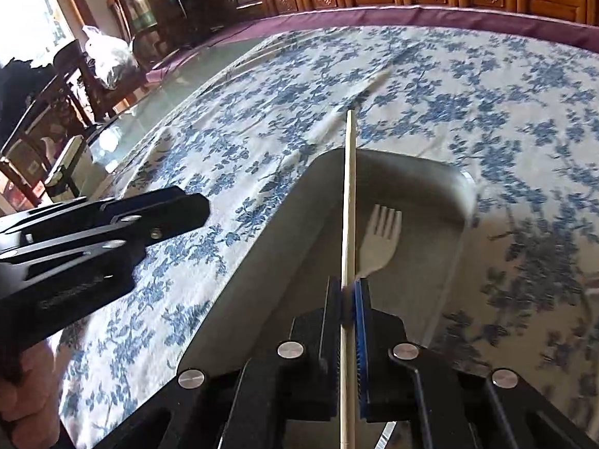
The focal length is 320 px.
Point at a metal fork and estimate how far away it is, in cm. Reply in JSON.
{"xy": [381, 235], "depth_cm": 23.1}
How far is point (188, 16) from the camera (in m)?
1.292
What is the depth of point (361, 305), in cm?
10.2
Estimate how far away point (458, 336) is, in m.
0.181
